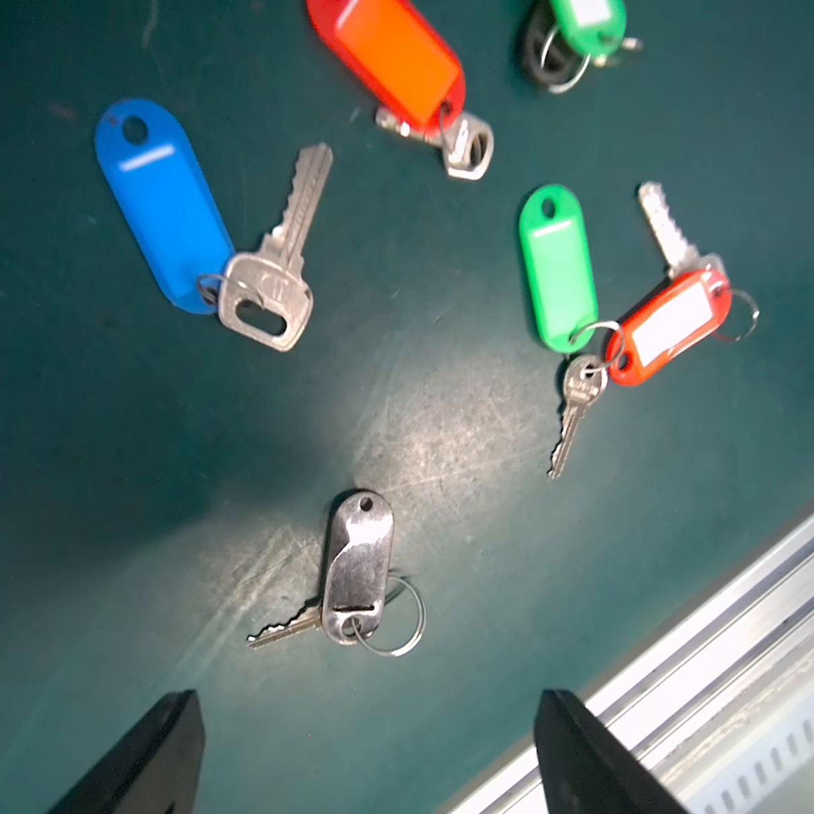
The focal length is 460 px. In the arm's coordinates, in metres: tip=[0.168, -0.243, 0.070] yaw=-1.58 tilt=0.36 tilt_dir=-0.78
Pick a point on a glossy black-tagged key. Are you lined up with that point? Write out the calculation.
Glossy black-tagged key: at (354, 564)
Going straight down, the gripper lands at: (326, 553)
Offset right in the picture ~ 0.009 m
Offset up in the picture ~ -0.005 m
Picture right, in the arm's axes = (cos(yaw), sin(yaw)) = (cos(-1.58), sin(-1.58)) = (-0.009, -1.000)
Picture up, in the arm's axes = (-sin(yaw), cos(yaw)) = (1.000, -0.009)
Move = offset right * picture right + offset up * picture up = 0.009 * (-0.009, -1.000) + (-0.005) * (1.000, -0.009) = (-0.005, -0.009) m
Target = tip + move = (0.168, -0.243) + (-0.005, -0.009) = (0.163, -0.252) m
Distance to move = sqrt((-0.005)**2 + (-0.009)**2) = 0.010 m
Lined up (within 0.02 m)? 0.010 < 0.02, so yes
